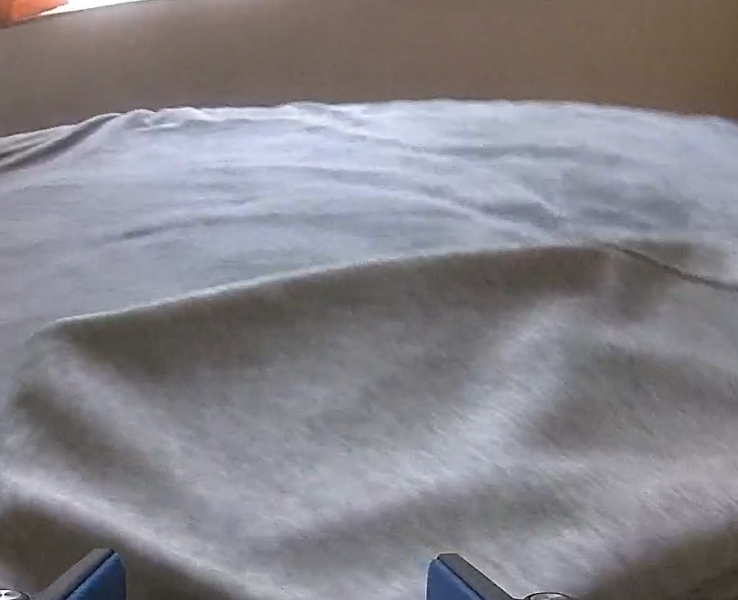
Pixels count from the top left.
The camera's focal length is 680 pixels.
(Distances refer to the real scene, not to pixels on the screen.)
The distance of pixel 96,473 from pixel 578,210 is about 401 mm.
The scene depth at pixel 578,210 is 497 mm.
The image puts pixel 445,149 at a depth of 629 mm.
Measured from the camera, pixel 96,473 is 212 mm away.
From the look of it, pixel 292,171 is 560 mm from the camera.
